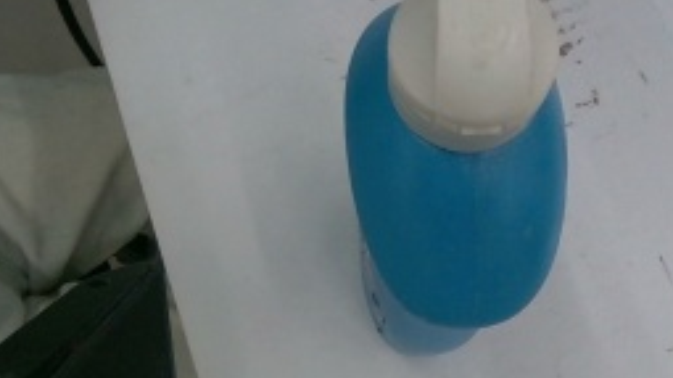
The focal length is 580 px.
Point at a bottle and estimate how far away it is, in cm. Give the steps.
Position in the image: (457, 154)
Edge pixels: (349, 152), (562, 135)
Apparent size = √((562 - 349)² + (152 - 135)²) = 214 px
True size ≈ 4.8 cm
Depth = focal length · true size / apparent size = 580 · 4.8 / 214 = 13.0 cm
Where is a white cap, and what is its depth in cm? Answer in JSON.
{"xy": [473, 33], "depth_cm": 10.0}
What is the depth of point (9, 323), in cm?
40.4
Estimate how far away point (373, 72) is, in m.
0.131
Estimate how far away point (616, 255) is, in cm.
29.3
